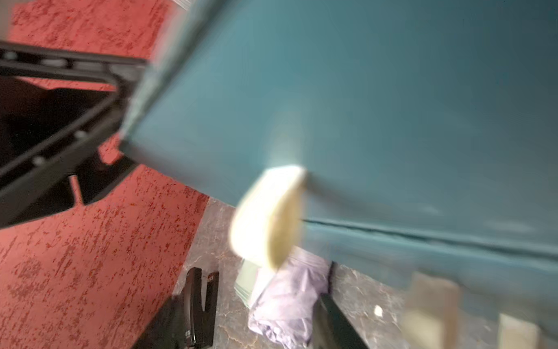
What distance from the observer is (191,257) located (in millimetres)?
583

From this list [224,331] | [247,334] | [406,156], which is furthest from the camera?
[224,331]

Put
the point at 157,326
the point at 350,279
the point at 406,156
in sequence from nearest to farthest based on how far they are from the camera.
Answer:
the point at 406,156 < the point at 157,326 < the point at 350,279

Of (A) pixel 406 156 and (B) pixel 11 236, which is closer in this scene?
(A) pixel 406 156

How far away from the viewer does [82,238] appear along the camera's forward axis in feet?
1.734

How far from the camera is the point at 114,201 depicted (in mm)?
568

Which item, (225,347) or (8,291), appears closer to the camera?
(225,347)

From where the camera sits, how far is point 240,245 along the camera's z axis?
0.214ft

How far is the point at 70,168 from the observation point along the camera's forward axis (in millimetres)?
94

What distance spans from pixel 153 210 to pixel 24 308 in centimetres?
28.0

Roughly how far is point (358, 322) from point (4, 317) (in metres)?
0.613

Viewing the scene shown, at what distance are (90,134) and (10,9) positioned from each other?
0.333 feet

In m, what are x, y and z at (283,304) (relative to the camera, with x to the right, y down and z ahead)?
(0.002, 0.106, 0.251)

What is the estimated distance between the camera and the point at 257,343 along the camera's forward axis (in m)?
0.331

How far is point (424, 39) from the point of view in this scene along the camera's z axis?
2.8cm

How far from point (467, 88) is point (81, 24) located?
0.754 metres

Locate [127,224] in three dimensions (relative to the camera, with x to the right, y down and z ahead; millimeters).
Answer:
(-341, 103, 581)

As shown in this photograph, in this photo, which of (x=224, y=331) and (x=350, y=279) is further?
(x=224, y=331)

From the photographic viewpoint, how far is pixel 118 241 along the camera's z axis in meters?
0.569

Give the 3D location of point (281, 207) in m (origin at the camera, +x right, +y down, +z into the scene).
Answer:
(0.000, 0.007, 0.063)

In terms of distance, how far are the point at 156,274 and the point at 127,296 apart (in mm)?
69

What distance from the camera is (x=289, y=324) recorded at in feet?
0.822

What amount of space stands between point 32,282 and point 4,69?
58.7 cm
